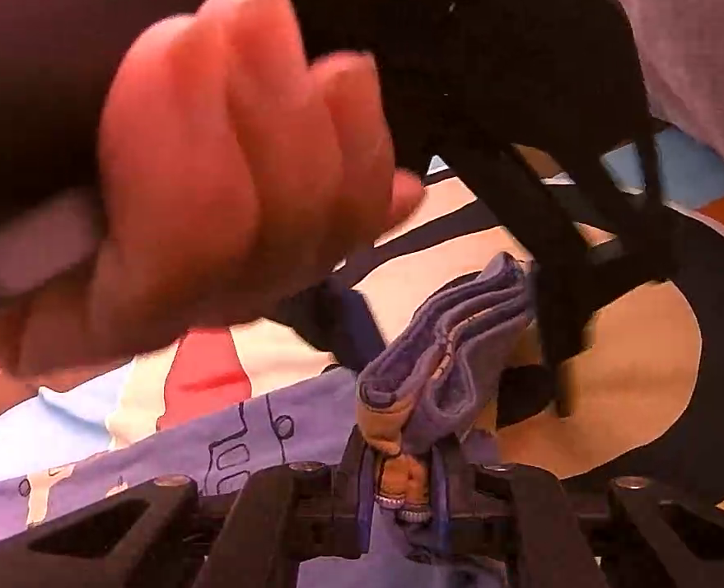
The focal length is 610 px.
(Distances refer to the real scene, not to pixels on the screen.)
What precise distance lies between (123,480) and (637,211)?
25.3 centimetres

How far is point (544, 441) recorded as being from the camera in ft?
0.658

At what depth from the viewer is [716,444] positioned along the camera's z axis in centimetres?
17.0

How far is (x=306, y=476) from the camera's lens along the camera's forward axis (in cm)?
9.9

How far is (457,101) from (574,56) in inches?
0.99

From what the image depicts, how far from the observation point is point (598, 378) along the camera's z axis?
0.698 feet

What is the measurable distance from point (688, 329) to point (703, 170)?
0.108 meters

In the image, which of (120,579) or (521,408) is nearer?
(120,579)

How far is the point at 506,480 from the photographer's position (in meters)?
0.096

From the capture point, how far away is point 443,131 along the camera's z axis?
122 millimetres

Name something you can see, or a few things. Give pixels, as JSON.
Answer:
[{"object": "pants", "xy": [107, 492]}]

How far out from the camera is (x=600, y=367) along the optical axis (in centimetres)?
21.6

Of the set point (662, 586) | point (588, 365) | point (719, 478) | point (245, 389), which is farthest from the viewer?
point (245, 389)

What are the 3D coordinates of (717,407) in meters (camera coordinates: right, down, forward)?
(0.119, 0.038, 0.180)

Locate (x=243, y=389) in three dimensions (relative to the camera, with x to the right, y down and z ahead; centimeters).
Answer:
(-5.9, 4.7, 29.8)

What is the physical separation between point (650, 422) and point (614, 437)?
1.4 centimetres

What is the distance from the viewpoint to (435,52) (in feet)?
0.364

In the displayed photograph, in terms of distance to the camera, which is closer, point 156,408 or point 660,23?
point 660,23
